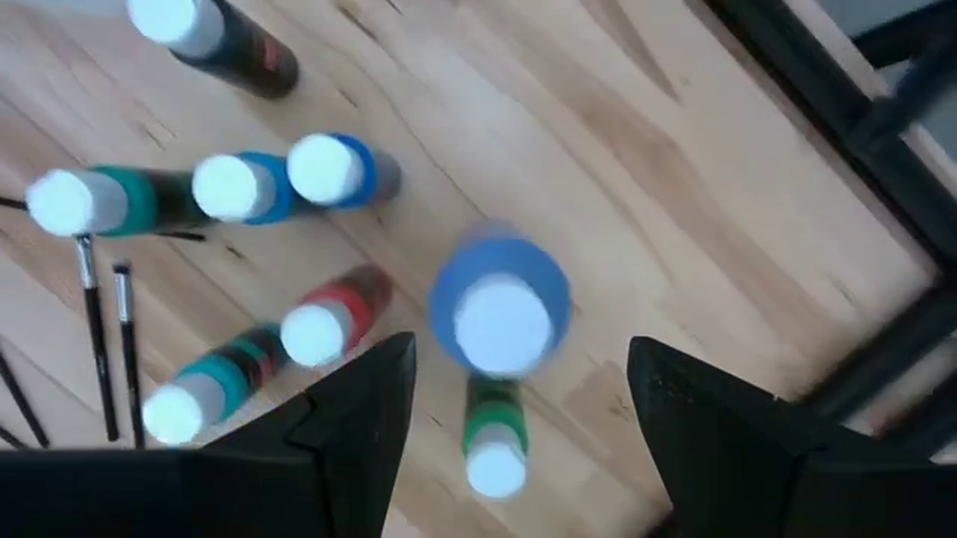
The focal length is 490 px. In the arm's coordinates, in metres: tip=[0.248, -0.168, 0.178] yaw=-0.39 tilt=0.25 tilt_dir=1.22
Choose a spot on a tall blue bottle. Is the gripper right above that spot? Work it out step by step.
Tall blue bottle: pixel (497, 308)
Where the gripper would land: (517, 321)
Error right in the picture ≈ -0.006 m
Error up in the picture ≈ 0.003 m
Picture right, in the arm's axes = (cos(yaw), sin(yaw)) = (cos(-0.39), sin(-0.39)) = (0.925, -0.380)
Picture up, in the arm's axes = (-sin(yaw), cos(yaw)) = (0.380, 0.925)
Move = error right · picture right + error up · picture up = -0.006 · (0.925, -0.380) + 0.003 · (0.380, 0.925) = (-0.004, 0.005) m
Target = tip + move = (0.248, -0.168) + (-0.004, 0.005) = (0.244, -0.163) m
Length of the move = √((-0.004)² + 0.005²) = 0.006 m
Lined up (within 0.02 m)? 0.006 < 0.02, so yes
